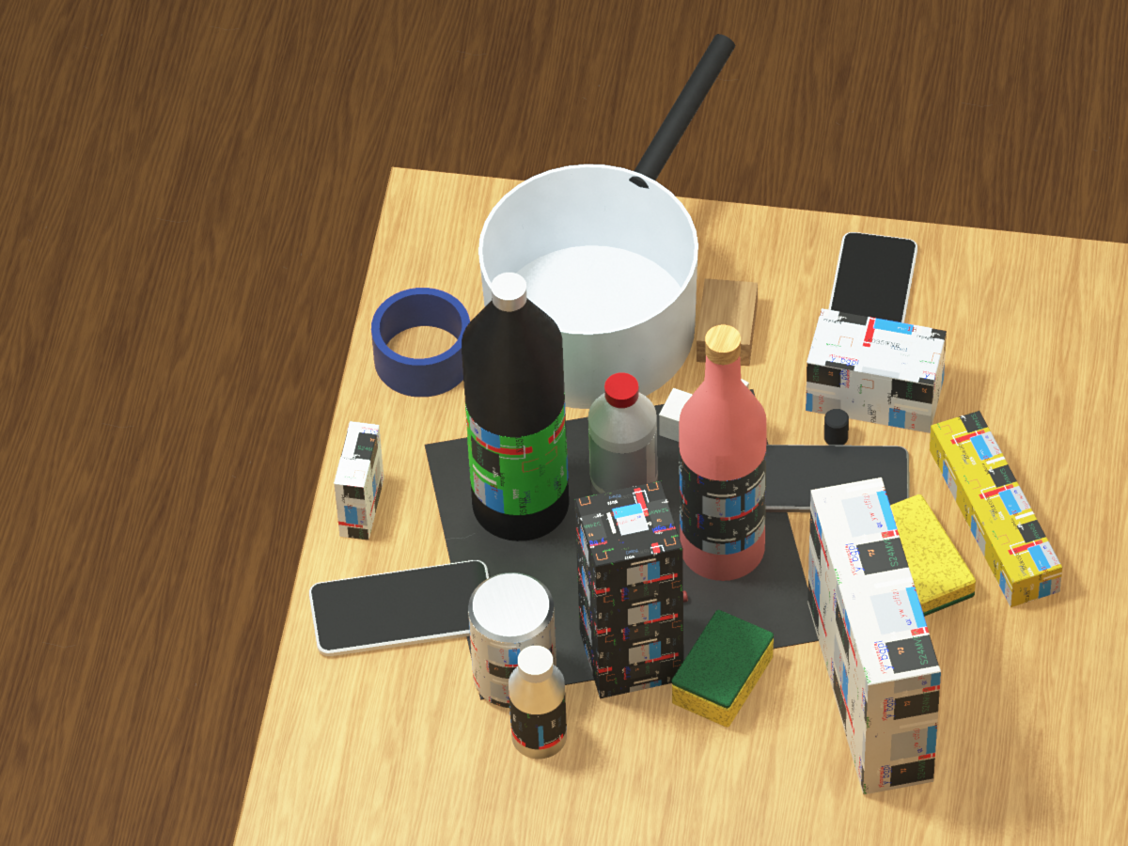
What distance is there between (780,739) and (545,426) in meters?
0.341

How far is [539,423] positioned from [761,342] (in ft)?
1.119

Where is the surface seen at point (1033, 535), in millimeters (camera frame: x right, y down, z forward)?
(417, 100, 4207)

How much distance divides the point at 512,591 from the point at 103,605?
1164 millimetres

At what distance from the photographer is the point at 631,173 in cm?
437.4

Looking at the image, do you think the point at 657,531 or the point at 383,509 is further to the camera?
the point at 383,509

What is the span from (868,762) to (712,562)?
0.265 m

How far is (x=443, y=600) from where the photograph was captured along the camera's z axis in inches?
166.01

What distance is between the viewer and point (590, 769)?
411.6 centimetres

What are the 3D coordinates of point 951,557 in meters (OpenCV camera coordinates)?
(0.345, 0.120, 4.212)

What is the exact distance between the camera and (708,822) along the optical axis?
160.62 inches

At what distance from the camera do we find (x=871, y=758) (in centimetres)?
404.6

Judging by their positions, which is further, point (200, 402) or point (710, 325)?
point (200, 402)

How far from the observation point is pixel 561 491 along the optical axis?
4241mm

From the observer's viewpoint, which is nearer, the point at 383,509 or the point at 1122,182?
the point at 383,509

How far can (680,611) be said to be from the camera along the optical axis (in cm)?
408.1

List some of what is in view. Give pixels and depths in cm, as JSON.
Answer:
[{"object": "cylinder", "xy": [836, 427], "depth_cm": 429.6}, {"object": "bottle", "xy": [722, 467], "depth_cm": 409.7}]

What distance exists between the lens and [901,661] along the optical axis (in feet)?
13.022
